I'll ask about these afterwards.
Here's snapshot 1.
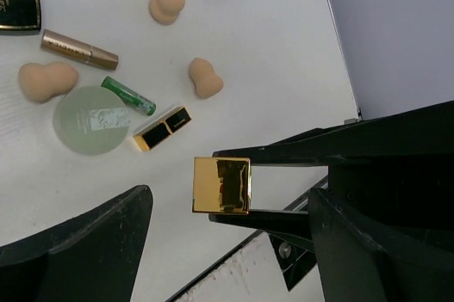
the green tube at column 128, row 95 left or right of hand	left
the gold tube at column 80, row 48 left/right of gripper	left
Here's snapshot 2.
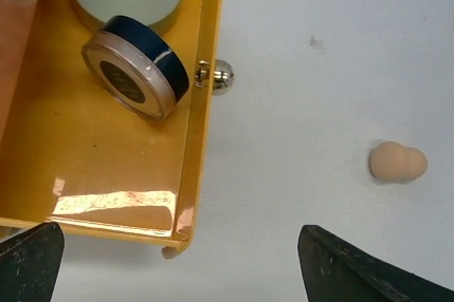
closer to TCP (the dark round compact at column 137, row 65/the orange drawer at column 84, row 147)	the dark round compact
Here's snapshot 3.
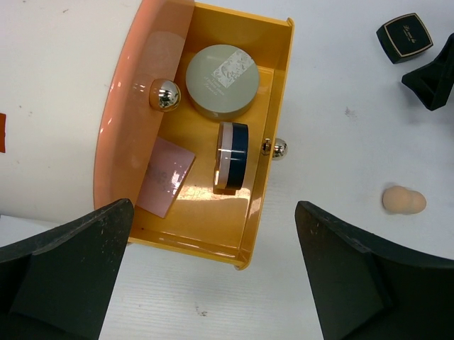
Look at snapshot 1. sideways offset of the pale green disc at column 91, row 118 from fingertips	0.16 meters left
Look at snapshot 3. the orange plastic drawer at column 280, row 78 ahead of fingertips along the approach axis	0.15 meters
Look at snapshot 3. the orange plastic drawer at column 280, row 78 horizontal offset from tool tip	0.06 meters right
